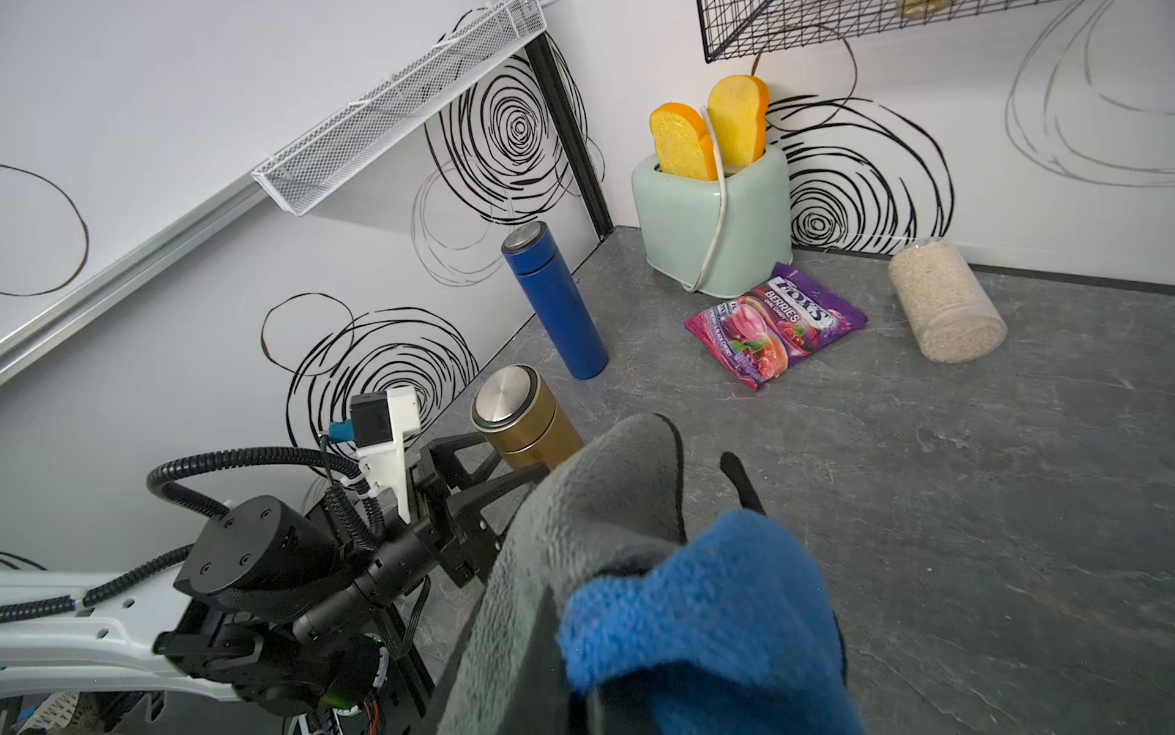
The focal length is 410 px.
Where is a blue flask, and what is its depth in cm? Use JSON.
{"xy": [532, 253], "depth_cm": 48.1}
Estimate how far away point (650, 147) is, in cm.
71.5
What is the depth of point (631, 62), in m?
0.63
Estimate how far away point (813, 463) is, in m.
0.42
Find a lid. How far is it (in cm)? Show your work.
Location: (503, 399)
Edge pixels: (477, 424), (531, 370)
Apparent span = sqrt((531 - 477)^2 + (424 - 370)^2) = 76 px
Physical span: about 6.2 cm
Distance from the camera = focal length * physical span / apparent span = 410 * 6.2 / 76 = 33.4 cm
